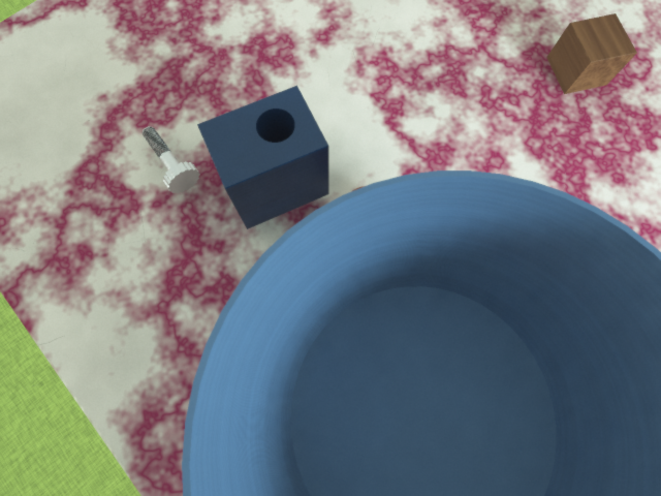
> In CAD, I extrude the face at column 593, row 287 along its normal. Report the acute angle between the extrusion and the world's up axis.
approximately 75°
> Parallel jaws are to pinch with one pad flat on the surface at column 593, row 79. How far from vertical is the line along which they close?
approximately 90°
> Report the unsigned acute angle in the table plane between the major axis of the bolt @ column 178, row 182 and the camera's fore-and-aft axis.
approximately 38°
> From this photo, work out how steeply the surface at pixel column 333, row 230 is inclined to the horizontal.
approximately 76°
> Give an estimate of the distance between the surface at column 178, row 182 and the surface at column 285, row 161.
approximately 10cm
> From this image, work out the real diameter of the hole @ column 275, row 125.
approximately 2cm
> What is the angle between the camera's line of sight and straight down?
approximately 17°
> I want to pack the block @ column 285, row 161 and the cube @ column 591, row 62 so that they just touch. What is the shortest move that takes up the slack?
approximately 20cm
